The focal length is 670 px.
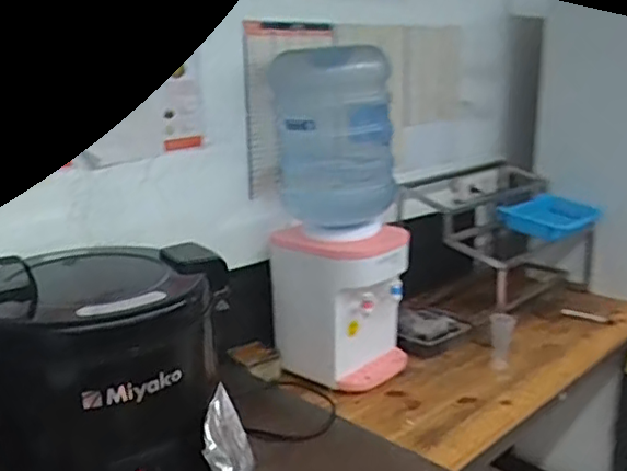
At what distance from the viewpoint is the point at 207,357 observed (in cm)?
110.2

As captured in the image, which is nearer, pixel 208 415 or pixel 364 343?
pixel 208 415

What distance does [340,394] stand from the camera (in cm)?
152.5

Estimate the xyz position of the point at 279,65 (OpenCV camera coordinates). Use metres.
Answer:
(-0.084, -0.420, 1.644)

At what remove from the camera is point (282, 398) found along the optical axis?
150.0cm

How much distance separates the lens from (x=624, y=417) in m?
2.097

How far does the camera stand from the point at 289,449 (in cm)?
117.9

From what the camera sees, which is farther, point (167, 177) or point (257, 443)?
point (167, 177)

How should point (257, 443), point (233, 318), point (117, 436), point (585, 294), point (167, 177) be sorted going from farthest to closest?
point (585, 294)
point (233, 318)
point (167, 177)
point (257, 443)
point (117, 436)

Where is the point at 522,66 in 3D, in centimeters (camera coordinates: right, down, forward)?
(79.1, -64.0, 251.8)

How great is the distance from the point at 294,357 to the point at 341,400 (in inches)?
7.67

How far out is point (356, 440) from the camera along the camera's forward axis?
1.215 metres

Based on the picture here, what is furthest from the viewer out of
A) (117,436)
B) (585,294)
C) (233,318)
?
(585,294)

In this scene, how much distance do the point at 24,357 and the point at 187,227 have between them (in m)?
0.601

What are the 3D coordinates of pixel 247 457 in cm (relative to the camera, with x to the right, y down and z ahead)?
(-11.1, 37.5, 112.8)

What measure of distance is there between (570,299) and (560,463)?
2.007 feet

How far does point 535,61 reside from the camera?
95.90 inches

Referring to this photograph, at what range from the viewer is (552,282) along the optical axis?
221.9 centimetres

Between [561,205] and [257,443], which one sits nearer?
[257,443]

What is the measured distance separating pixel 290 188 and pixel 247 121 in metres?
0.185

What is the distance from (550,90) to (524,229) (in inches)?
30.94

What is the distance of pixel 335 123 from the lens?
62.30 inches

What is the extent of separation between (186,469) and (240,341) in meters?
0.625
